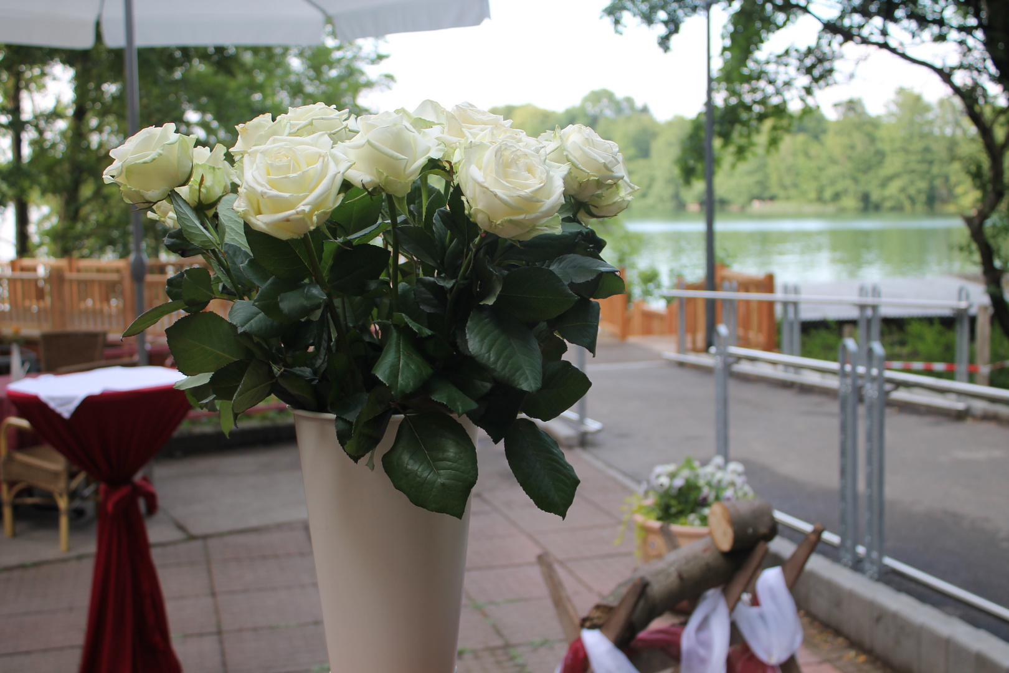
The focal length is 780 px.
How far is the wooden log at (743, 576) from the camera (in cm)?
245.1
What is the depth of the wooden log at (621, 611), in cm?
213.1
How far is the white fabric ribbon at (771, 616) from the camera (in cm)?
230.5
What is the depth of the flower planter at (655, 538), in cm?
338.5
